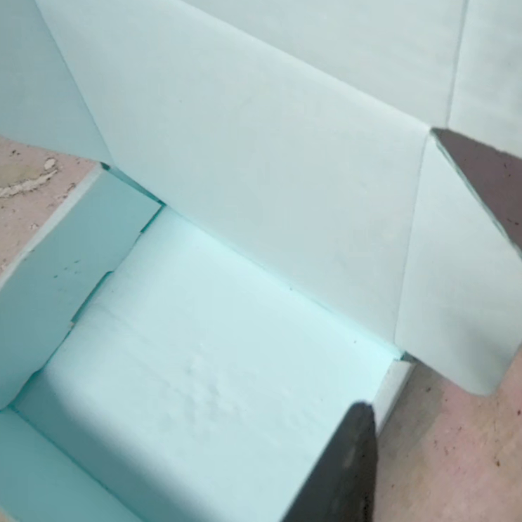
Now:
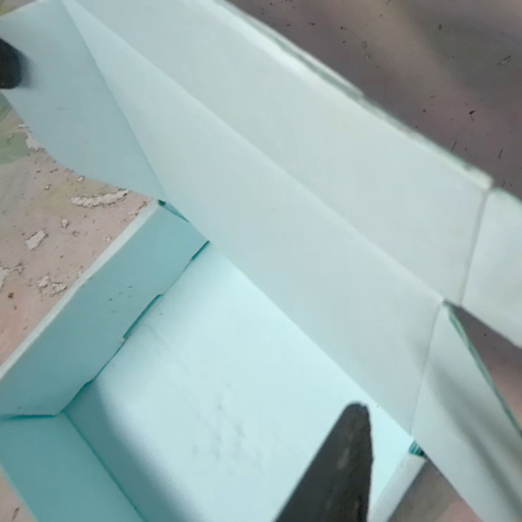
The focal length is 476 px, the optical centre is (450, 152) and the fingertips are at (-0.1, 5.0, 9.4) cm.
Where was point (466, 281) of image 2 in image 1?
[453, 87]
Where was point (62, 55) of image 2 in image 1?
out of view
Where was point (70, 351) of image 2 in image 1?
[14, 336]
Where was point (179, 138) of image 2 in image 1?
[134, 61]
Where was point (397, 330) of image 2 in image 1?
[382, 198]
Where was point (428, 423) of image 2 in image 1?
[413, 310]
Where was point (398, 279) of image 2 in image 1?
[383, 126]
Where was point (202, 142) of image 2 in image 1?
[165, 55]
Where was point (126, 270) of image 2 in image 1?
[71, 243]
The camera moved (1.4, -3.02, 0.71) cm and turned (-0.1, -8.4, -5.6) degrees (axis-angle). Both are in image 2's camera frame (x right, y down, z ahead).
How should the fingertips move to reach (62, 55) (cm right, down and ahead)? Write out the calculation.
Match in image 1: out of view, so can't triangulate
Estimated depth ≈ 15.4 cm
Right of the camera = (x - centre x) · depth / focal length = (62 - 450) · 15.4 / 476 = -12.6 cm
Down from the camera = (y - centre y) · depth / focal length = (55 - 152) · 15.4 / 476 = -3.1 cm
From the fingertips = (right, down, depth) - fingertips = (-12.6, -3.1, 15.4) - (-0.1, 5.0, 9.4) = (-12.5, -8.1, 6.0) cm
If I closed now, would that point be between the fingertips? no
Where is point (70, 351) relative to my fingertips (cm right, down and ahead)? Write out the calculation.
Match in image 1: (14, 336)
Lens distortion: small
With the camera's turn undone = (14, 336) rotated by (0.1, 8.4, 5.6) degrees = (115, 279)
Parallax in y = 279 - 351 = -72 px
Pixels from centre = 279 - 152 = 127 px
Depth = (focal length · move down - pixels from centre · move ahead) / parallax = (476 · (-3.02) - 127 · 0.71) / (-72) = (-1437.52 - 90.17) / (-72) = -1527.69 / (-72) = 21.2 cm
Right of the camera ≈ -17.0 cm
Down from the camera ≈ 8.3 cm
From the fingertips = (right, down, depth) - fingertips = (-17.0, 8.3, 21.2) - (-0.1, 5.0, 9.4) = (-16.9, 3.3, 11.8) cm
If I closed now, would that point be between the fingertips? no
